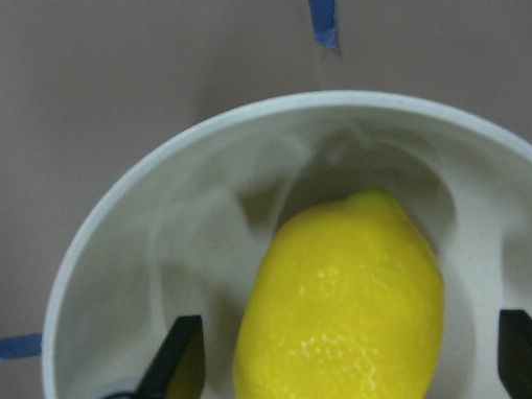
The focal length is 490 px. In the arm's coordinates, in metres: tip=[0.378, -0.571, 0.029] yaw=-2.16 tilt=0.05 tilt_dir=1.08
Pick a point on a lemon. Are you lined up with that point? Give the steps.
Lemon: pixel (343, 320)
Going straight down, the gripper lands at: (347, 323)
Error right in the image: about -0.002 m
Error up in the image: about 0.017 m
Image right, in the arm's axes = (cos(yaw), sin(yaw)) = (cos(-2.16), sin(-2.16)) = (-0.556, -0.831)
Image up, in the arm's axes = (-sin(yaw), cos(yaw)) = (0.831, -0.556)
Move = error right * image right + error up * image up = -0.002 * (-0.556, -0.831) + 0.017 * (0.831, -0.556) = (0.015, -0.008) m
Goal = tip + move = (0.378, -0.571) + (0.015, -0.008) = (0.393, -0.579) m
Length of the move = sqrt(0.015^2 + (-0.008)^2) = 0.017 m
Lined up (within 0.02 m)? 0.017 < 0.02, so yes
